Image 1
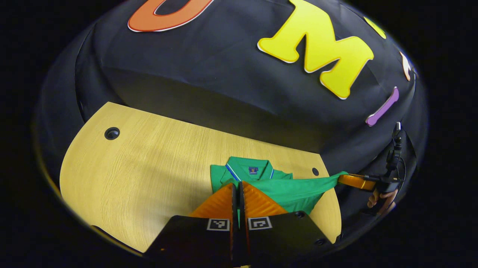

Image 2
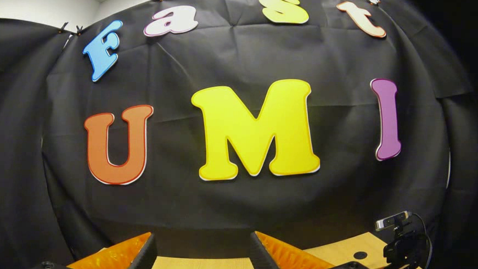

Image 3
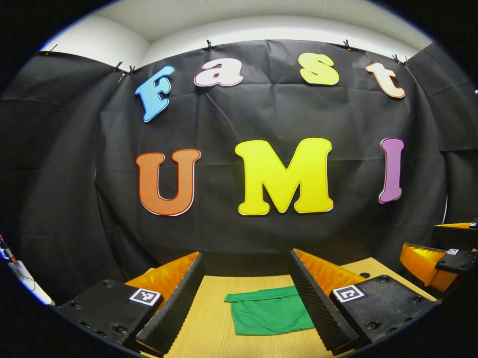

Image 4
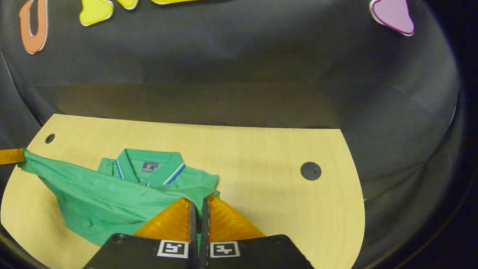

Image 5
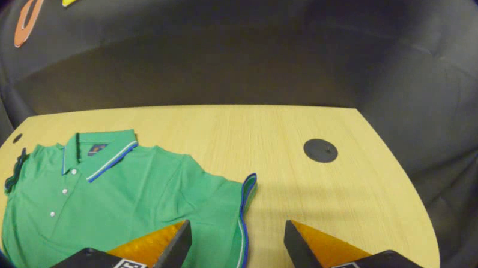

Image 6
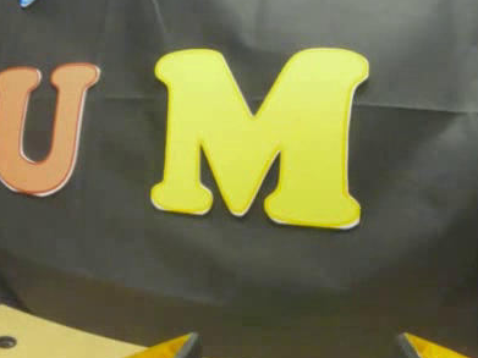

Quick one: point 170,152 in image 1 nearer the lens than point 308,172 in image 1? Yes
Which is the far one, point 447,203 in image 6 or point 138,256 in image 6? point 138,256 in image 6
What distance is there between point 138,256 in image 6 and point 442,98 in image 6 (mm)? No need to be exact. Around 596 mm, point to point.
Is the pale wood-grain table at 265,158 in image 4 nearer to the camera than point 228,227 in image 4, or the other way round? Point 228,227 in image 4, by the look of it.
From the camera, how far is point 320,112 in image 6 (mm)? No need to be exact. Looks like 585 mm.
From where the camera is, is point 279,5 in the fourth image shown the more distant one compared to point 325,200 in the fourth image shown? No
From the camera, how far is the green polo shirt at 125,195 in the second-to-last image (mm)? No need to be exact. That's 201 mm.
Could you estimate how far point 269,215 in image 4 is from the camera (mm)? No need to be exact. I'd say 316 mm.
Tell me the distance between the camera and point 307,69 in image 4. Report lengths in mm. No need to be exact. 285 mm, roughly.
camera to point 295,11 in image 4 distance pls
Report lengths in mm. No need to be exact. It's about 188 mm away.
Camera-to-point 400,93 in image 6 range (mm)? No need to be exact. That's 555 mm.
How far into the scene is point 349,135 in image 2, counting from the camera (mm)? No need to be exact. Somewhere near 443 mm.
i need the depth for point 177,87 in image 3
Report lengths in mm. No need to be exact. Point 177,87 in image 3 sits about 474 mm away.
